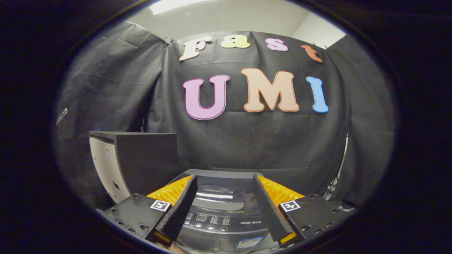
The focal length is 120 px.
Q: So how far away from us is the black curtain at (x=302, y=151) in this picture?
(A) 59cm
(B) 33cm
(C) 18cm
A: (A) 59cm
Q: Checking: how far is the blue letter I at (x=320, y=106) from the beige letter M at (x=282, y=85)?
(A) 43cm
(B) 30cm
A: (B) 30cm
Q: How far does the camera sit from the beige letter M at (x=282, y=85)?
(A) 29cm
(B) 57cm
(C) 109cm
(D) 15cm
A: (B) 57cm
